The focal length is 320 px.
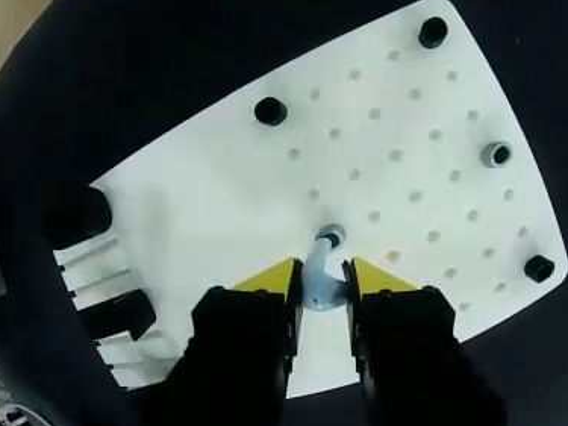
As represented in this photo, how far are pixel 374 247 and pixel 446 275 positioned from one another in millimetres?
36

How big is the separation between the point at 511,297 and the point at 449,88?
0.345 feet

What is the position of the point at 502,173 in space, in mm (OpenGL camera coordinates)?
(95, 14, -117)

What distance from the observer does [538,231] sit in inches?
4.54

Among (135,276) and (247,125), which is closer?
(247,125)

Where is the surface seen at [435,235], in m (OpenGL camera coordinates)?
(0.065, -0.012, -0.129)

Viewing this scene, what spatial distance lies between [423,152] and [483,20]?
76 millimetres

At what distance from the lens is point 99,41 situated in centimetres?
17.2

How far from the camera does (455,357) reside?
0.066 metres

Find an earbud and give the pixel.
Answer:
(323, 241)

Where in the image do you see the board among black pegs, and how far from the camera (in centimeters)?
(243,166), 14.7 centimeters

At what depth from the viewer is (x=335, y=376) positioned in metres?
0.152

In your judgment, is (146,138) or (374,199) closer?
(374,199)

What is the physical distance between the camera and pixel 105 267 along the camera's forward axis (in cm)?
18.1

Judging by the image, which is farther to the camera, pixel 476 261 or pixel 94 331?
pixel 94 331

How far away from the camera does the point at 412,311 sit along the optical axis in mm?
82

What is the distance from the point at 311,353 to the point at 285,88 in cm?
13.0

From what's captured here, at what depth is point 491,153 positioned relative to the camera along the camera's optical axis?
109mm

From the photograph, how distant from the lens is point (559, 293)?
0.119 meters
